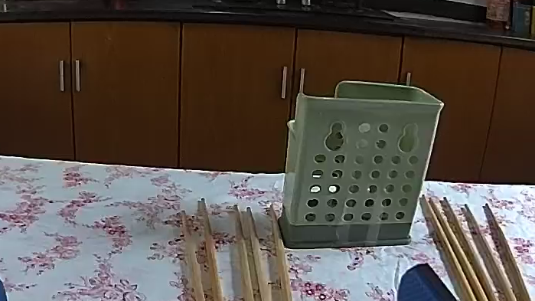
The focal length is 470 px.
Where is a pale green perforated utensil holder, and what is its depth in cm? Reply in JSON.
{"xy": [359, 148], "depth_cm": 38.0}
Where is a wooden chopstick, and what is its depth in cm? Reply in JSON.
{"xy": [278, 246], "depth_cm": 40.3}
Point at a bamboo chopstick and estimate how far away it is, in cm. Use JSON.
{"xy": [189, 242], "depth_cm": 41.1}
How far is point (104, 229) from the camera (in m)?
0.430
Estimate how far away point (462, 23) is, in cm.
174.6
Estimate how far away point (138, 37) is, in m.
1.499
